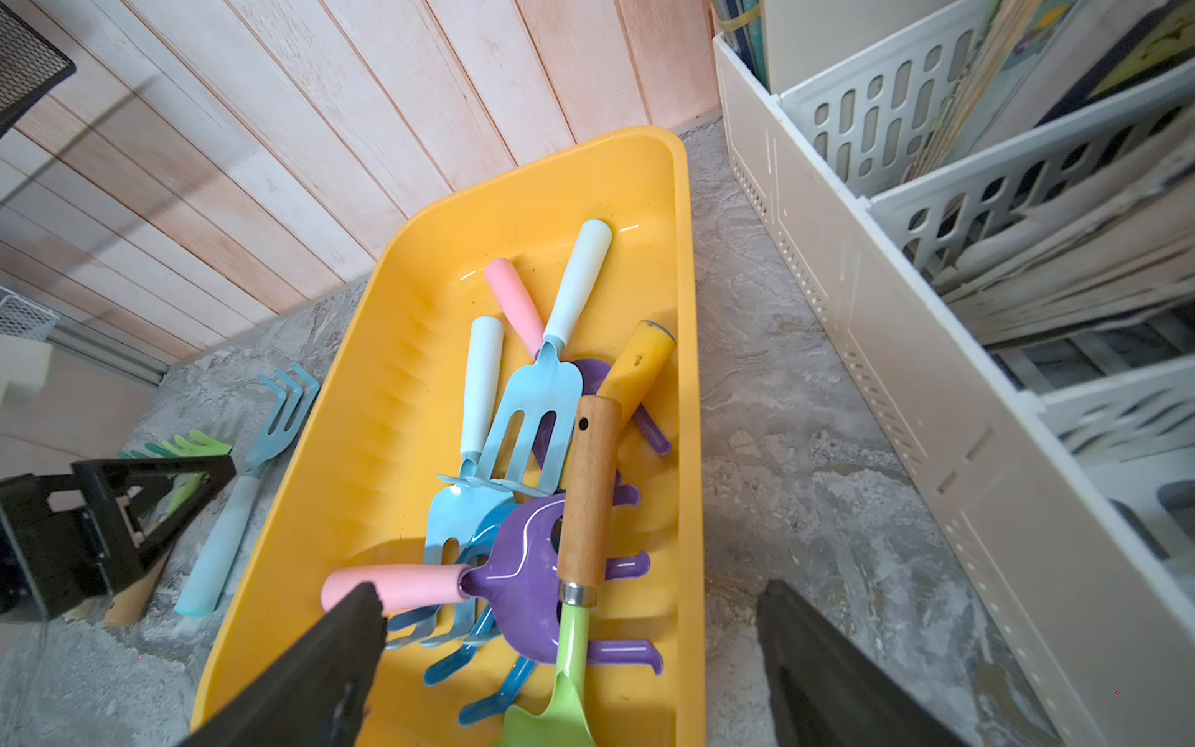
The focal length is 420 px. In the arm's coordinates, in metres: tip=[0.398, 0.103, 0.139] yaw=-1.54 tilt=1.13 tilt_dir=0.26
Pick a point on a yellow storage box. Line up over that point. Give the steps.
Yellow storage box: at (361, 420)
Going straight down, the gripper lands at: (701, 646)
Error right in the picture: about -0.209 m
Error up in the picture: about 0.130 m
Picture right, in the arm's axes = (cos(yaw), sin(yaw)) = (cos(-1.54), sin(-1.54)) = (0.031, -1.000)
Picture up, in the arm's axes = (-sin(yaw), cos(yaw)) = (1.000, 0.031)
Move = error right * picture right + error up * picture up = -0.209 * (0.031, -1.000) + 0.130 * (1.000, 0.031) = (0.124, 0.213) m
Target = tip + move = (0.398, 0.103) + (0.124, 0.213) = (0.522, 0.316) m
Length of the move = sqrt(0.124^2 + 0.213^2) = 0.246 m
Lined up before moving (within 0.02 m)? 0.246 >= 0.02, so no
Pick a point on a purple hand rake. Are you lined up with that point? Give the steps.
Purple hand rake: at (518, 569)
Going straight down, the gripper lands at: (701, 646)
Error right in the picture: about -0.079 m
Error up in the picture: about 0.030 m
Picture right, in the arm's axes = (cos(yaw), sin(yaw)) = (cos(-1.54), sin(-1.54)) = (0.031, -1.000)
Picture up, in the arm's axes = (-sin(yaw), cos(yaw)) = (1.000, 0.031)
Move = error right * picture right + error up * picture up = -0.079 * (0.031, -1.000) + 0.030 * (1.000, 0.031) = (0.028, 0.080) m
Target = tip + move = (0.398, 0.103) + (0.028, 0.080) = (0.426, 0.183) m
Length of the move = sqrt(0.028^2 + 0.080^2) = 0.085 m
Lined up (within 0.02 m)? 0.085 >= 0.02, so no
